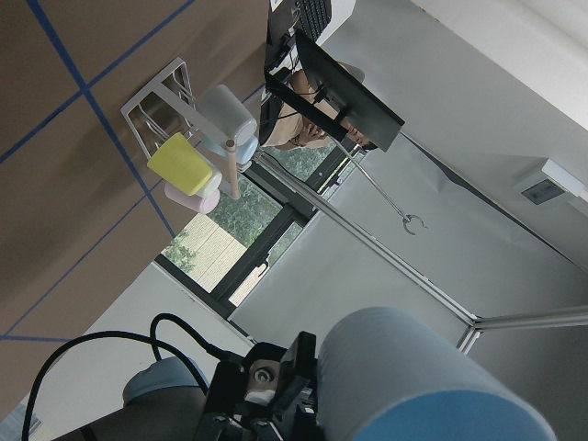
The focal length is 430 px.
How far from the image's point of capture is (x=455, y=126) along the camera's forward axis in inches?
102.23

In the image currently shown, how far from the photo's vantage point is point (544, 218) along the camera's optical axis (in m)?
2.706

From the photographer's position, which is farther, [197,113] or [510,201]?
[510,201]

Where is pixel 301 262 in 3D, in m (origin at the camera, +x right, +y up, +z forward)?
(0.045, -0.239, 2.597)

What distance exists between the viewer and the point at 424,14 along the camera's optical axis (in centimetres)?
213.5

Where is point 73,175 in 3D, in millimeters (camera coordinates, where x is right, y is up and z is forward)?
(-347, 74, 671)

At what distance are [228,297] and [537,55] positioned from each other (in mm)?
2142

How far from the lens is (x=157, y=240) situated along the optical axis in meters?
1.206

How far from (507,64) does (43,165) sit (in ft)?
7.089

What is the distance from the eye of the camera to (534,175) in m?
2.374

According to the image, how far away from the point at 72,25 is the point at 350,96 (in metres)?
0.675

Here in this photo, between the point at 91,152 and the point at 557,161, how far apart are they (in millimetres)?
2402

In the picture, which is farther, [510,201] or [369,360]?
[510,201]

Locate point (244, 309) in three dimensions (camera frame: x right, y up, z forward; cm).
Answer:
(-29.2, -50.8, 251.9)

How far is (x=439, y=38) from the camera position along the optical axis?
7.177 ft

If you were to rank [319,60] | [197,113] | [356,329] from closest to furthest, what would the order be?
[356,329] < [197,113] < [319,60]

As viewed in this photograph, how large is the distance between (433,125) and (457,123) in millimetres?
185

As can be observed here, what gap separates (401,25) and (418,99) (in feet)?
1.614

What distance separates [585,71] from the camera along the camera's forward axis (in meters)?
2.098

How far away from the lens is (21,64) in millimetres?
457

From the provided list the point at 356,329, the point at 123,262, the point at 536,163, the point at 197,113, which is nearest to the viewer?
the point at 356,329

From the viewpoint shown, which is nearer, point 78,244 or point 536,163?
point 78,244

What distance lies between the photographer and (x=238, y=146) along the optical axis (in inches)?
29.10
